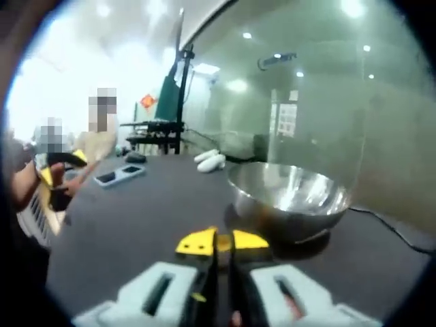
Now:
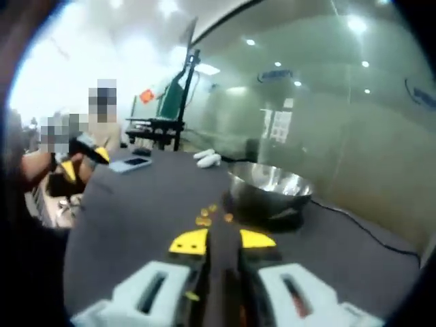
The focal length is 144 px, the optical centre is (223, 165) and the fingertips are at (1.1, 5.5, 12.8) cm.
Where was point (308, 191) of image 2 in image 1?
[342, 197]
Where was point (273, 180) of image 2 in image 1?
[293, 183]
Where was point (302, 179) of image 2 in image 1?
[328, 180]
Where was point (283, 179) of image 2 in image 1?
[306, 182]
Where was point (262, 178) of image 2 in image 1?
[278, 181]
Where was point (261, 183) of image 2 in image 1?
[278, 188]
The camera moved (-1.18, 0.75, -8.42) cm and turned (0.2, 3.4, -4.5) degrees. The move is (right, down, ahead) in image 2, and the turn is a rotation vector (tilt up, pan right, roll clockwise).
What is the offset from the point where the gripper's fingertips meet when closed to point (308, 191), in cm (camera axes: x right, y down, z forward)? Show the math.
In image 1: (342, 197)
Lens distortion: too large to triangulate
Depth ≈ 26.8 cm
Right of the camera ≈ 18.4 cm
Down from the camera ≈ 5.6 cm
Offset = (right, down, depth) − fingertips = (18.4, 5.6, 26.8) − (1.1, 5.5, 12.8) = (17.3, 0.1, 14.0) cm
Would the fingertips close on that exact spot? no
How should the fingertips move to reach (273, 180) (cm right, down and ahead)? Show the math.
In image 1: (293, 183)
Lens distortion: small
With the camera's turn undone = (293, 183) rotated by (-0.2, -3.4, 4.5) degrees = (281, 188)
Parallax in x = 281 − 273 = 8 px, too small to triangulate
Depth ≈ 35.6 cm
Right of the camera ≈ 12.9 cm
Down from the camera ≈ 3.9 cm
Offset = (right, down, depth) − fingertips = (12.9, 3.9, 35.6) − (1.1, 5.5, 12.8) = (11.8, -1.6, 22.8) cm
Would the fingertips close on that exact spot? no
